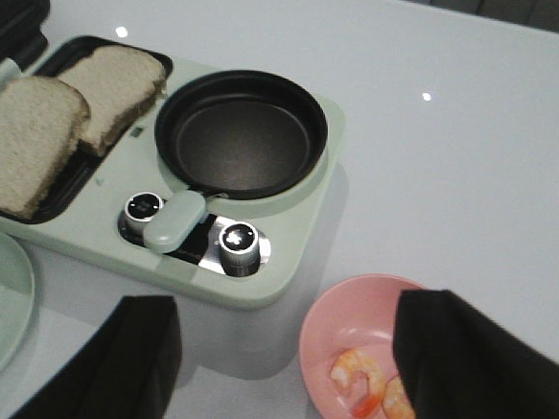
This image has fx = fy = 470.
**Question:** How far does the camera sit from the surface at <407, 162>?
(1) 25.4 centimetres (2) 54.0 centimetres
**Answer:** 2

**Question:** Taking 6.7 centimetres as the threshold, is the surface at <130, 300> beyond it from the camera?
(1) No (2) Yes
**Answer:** 2

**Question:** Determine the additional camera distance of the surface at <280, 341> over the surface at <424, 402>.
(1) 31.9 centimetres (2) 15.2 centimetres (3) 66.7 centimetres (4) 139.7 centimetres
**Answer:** 1

